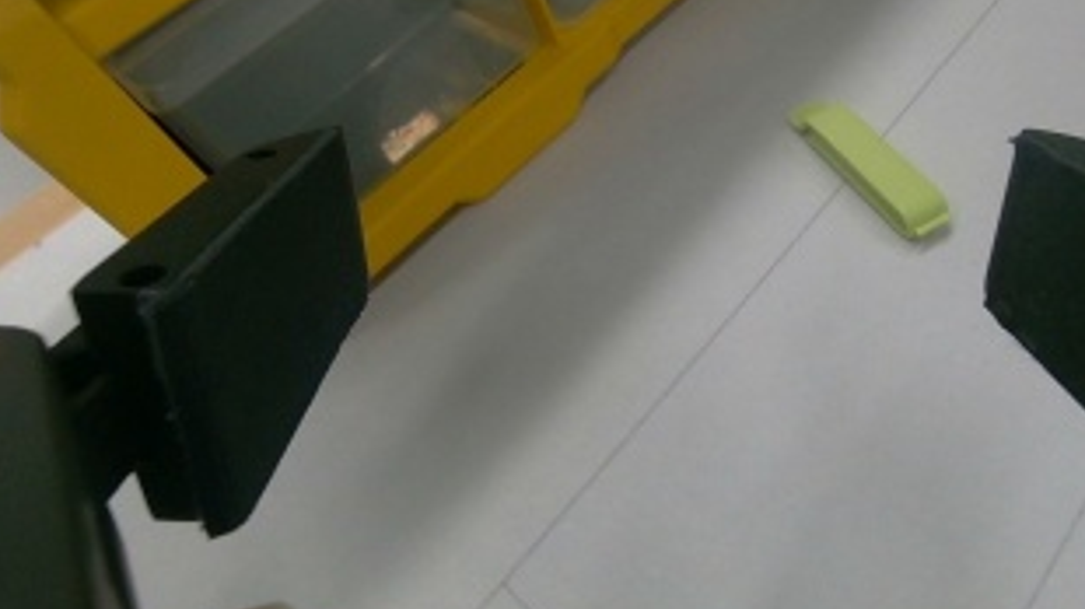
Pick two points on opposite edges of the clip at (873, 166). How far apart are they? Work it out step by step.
Actual span: about 1.6 cm
Endpoints: (853, 188), (892, 148)
Apparent span = sqrt((892 - 853)^2 + (188 - 148)^2) = 56 px
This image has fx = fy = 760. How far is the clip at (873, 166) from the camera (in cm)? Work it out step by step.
Depth = focal length * actual span / apparent span = 760 * 1.6 / 56 = 21.7 cm
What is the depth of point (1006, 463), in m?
0.17
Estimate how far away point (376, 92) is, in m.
0.24
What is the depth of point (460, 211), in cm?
27.3
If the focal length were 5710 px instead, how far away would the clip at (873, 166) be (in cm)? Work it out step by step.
Depth = focal length * actual span / apparent span = 5710 * 1.6 / 56 = 163.1 cm
